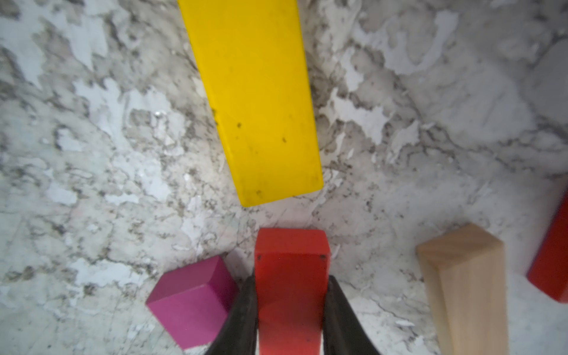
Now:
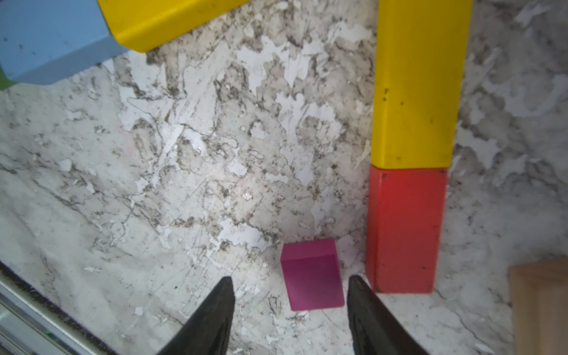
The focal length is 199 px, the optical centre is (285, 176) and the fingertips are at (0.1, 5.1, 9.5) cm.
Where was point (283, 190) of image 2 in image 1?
[137, 212]
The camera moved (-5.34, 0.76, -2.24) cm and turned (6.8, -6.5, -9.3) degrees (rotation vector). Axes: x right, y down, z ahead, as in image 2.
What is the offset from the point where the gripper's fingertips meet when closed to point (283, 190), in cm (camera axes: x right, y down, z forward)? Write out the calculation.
Same point in image 1: (137, 212)
Lens distortion: small
Corrected for the turn = (137, 212) rotated by (-6.8, 6.5, 9.3) degrees = (161, 212)
Parallax in x = 161 - 283 = -122 px
Pixels from centre = 161 - 285 = -124 px
Depth = (focal length * move right - pixels from centre * move ahead) / parallax = (199 * (-5.34) - (-124) * (-2.24)) / (-122) = (-1062.66 - 277.76) / (-122) = -1340.42 / (-122) = 11.0 cm
Right of the camera = (x - centre x) * depth / focal length = (283 - 285) * 11.0 / 199 = -0.1 cm
Down from the camera = (y - centre y) * depth / focal length = (190 - 176) * 11.0 / 199 = 0.8 cm
From the fingertips = (right, down, depth) - fingertips = (-0.1, 0.8, 11.0) - (0.1, 5.1, 9.5) = (-0.2, -4.3, 1.5) cm
If I closed now, would that point be between the fingertips? no
